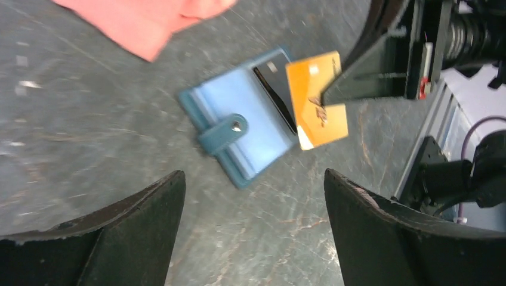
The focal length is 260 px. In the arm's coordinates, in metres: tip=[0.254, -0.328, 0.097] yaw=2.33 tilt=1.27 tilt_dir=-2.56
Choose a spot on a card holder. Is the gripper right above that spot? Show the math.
Card holder: at (236, 112)
Spot straight below the gripper: (202, 195)
Gap right in the image ≈ 0.023 m
Gap up in the image ≈ 0.076 m
Image right, in the arm's axes = (cos(yaw), sin(yaw)) = (cos(2.33), sin(2.33)) = (-0.688, 0.725)
Image up, in the arm's axes = (-sin(yaw), cos(yaw)) = (-0.725, -0.688)
Move = gap right · image right + gap up · image up = 0.023 · (-0.688, 0.725) + 0.076 · (-0.725, -0.688) = (-0.071, -0.036) m
Target = tip + move = (0.254, -0.328) + (-0.071, -0.036) = (0.183, -0.364) m
Distance to move = √((-0.071)² + (-0.036)²) = 0.080 m
Lined up (within 0.02 m)? 0.080 ≥ 0.02, so no
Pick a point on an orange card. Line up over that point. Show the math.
Orange card: at (322, 122)
Spot straight below the gripper: (202, 195)
Gap right in the image ≈ 0.101 m
Gap up in the image ≈ 0.071 m
Image right, in the arm's axes = (cos(yaw), sin(yaw)) = (cos(2.33), sin(2.33)) = (-0.688, 0.725)
Image up, in the arm's axes = (-sin(yaw), cos(yaw)) = (-0.725, -0.688)
Move = gap right · image right + gap up · image up = 0.101 · (-0.688, 0.725) + 0.071 · (-0.725, -0.688) = (-0.121, 0.024) m
Target = tip + move = (0.254, -0.328) + (-0.121, 0.024) = (0.133, -0.304) m
Distance to move = √((-0.121)² + 0.024²) = 0.123 m
Already lined up (within 0.02 m)? 0.123 ≥ 0.02, so no
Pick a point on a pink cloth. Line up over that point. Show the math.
Pink cloth: at (139, 23)
Spot straight below the gripper: (202, 195)
Gap right in the image ≈ -0.071 m
Gap up in the image ≈ 0.137 m
Image right, in the arm's axes = (cos(yaw), sin(yaw)) = (cos(2.33), sin(2.33)) = (-0.688, 0.725)
Image up, in the arm's axes = (-sin(yaw), cos(yaw)) = (-0.725, -0.688)
Move = gap right · image right + gap up · image up = -0.071 · (-0.688, 0.725) + 0.137 · (-0.725, -0.688) = (-0.050, -0.146) m
Target = tip + move = (0.254, -0.328) + (-0.050, -0.146) = (0.204, -0.474) m
Distance to move = √((-0.050)² + (-0.146)²) = 0.154 m
Already lined up (within 0.02 m)? 0.154 ≥ 0.02, so no
